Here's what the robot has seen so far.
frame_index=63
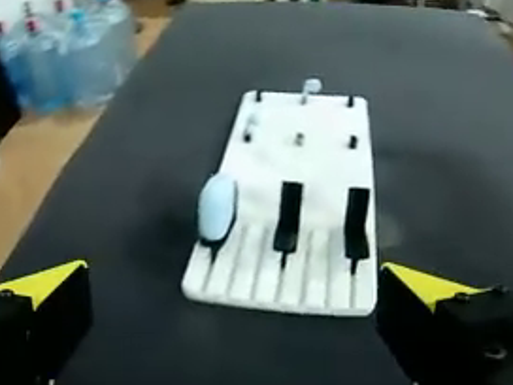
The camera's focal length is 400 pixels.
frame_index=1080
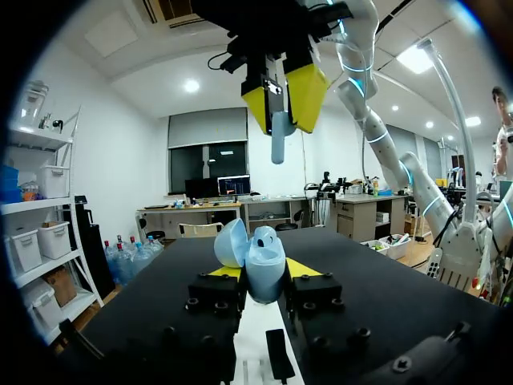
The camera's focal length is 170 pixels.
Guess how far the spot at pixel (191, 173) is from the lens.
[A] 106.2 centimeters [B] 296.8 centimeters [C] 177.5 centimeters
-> B
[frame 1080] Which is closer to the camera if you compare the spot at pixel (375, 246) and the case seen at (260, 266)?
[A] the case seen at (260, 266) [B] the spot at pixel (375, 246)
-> A
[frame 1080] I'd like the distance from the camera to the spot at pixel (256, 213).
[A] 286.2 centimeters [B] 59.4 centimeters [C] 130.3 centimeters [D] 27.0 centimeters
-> A
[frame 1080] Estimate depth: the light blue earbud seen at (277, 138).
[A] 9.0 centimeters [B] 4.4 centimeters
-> A
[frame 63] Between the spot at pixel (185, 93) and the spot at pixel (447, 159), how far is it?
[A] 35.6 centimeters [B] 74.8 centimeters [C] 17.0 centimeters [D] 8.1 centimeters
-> A
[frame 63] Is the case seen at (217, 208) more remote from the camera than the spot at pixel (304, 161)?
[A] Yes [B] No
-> B
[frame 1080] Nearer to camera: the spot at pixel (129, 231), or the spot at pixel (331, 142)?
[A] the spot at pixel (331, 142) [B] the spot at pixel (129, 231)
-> B
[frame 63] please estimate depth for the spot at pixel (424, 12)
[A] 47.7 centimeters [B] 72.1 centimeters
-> B
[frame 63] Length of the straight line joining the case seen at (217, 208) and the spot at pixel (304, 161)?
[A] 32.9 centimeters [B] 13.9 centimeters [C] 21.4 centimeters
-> B
